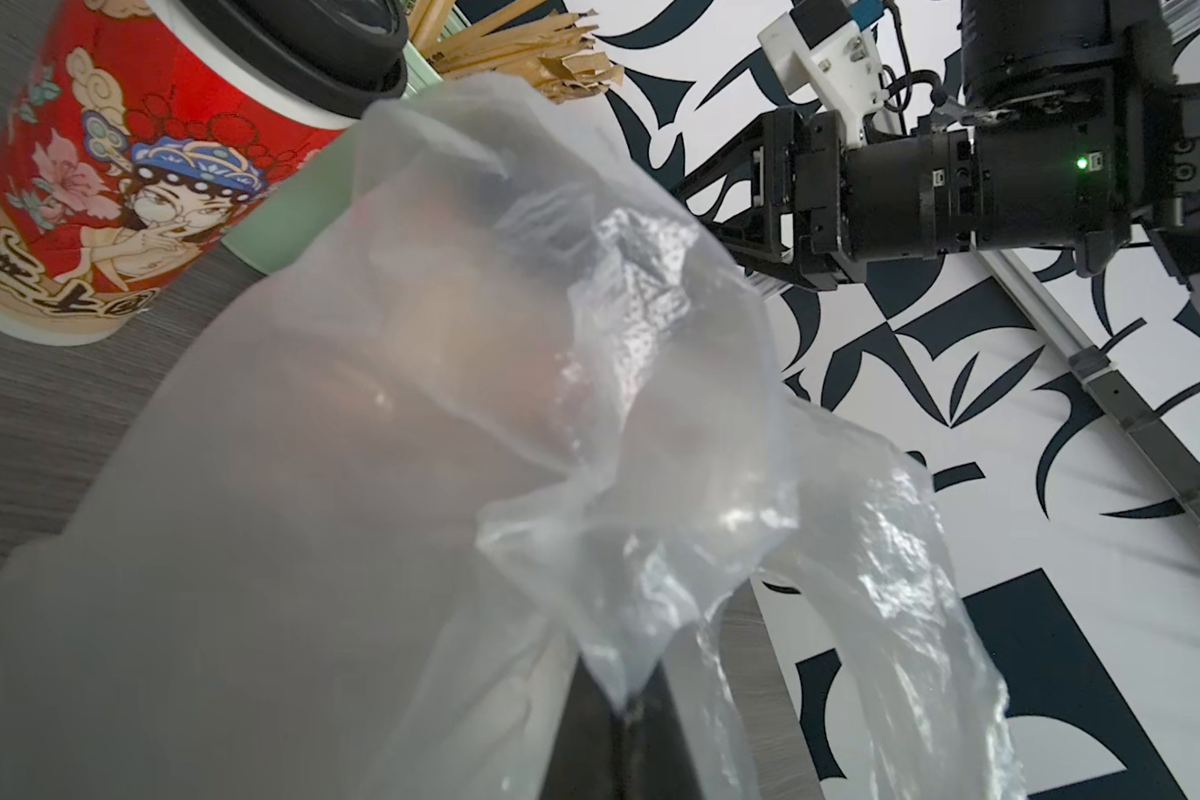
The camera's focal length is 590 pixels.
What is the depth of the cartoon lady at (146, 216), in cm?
20.1
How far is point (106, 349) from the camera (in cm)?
24.7
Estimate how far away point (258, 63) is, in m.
0.157
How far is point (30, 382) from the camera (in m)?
0.219
